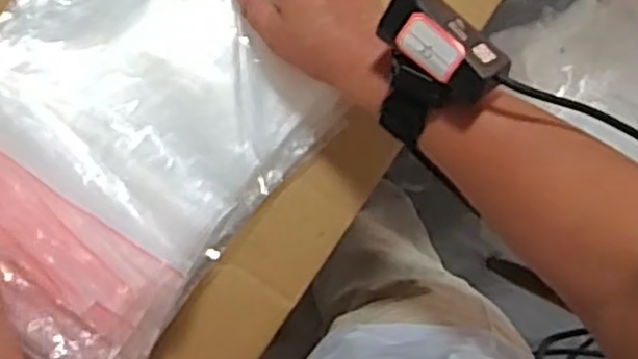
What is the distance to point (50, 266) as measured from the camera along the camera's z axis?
1.456ft

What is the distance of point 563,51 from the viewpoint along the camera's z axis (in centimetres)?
89.5

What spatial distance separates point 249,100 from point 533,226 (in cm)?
21.3

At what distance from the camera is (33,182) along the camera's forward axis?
1.488ft

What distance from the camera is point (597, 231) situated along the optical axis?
0.378m

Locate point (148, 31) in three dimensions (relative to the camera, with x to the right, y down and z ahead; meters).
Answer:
(-0.113, -0.098, 0.508)

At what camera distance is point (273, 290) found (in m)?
0.547

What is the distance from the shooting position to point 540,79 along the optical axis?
0.884 meters

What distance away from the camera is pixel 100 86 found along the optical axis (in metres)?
0.503

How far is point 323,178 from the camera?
1.788ft

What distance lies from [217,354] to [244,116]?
0.548ft

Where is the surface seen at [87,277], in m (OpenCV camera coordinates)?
(-0.135, 0.057, 0.450)

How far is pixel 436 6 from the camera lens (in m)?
0.408

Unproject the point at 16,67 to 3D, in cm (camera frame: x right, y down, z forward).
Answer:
(-19.1, -7.1, 48.7)
